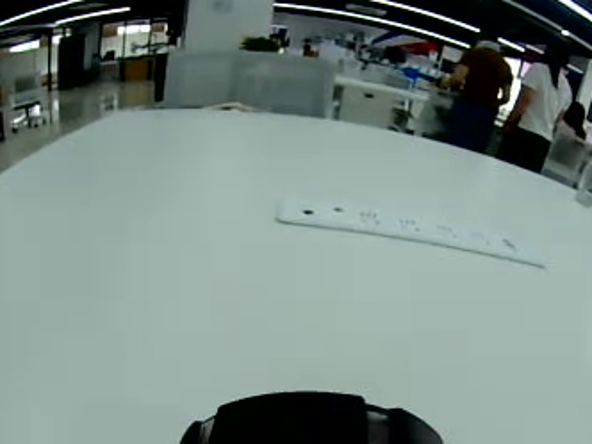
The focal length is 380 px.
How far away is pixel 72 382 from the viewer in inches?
6.43

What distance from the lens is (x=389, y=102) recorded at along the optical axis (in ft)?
10.07

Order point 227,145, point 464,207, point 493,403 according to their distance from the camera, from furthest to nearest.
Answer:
point 227,145 → point 464,207 → point 493,403

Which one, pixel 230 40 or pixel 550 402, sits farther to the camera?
pixel 230 40

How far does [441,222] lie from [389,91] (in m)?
2.93

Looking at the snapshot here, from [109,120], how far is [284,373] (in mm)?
761

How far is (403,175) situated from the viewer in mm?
550

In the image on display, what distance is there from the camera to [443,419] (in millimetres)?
167

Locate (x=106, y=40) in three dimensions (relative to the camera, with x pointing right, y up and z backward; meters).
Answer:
(-3.131, 3.258, -5.264)

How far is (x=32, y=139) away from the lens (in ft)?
11.42

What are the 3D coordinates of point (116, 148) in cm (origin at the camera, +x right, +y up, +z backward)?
(-27.6, 12.9, -54.1)

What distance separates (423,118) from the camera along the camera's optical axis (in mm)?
3142

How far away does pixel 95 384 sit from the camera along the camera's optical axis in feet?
0.54

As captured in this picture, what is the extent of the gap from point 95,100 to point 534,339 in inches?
217.40

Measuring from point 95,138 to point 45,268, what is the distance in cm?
43.1

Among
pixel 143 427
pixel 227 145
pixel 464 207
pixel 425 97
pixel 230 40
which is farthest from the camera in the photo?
pixel 230 40

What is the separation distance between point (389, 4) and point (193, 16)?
324.3 centimetres

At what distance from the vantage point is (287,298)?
0.25 m

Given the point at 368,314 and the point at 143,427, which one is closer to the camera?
the point at 143,427

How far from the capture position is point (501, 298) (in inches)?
11.23

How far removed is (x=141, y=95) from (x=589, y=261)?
5226mm

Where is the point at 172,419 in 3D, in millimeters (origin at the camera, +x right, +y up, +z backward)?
(-61, -89, -153)
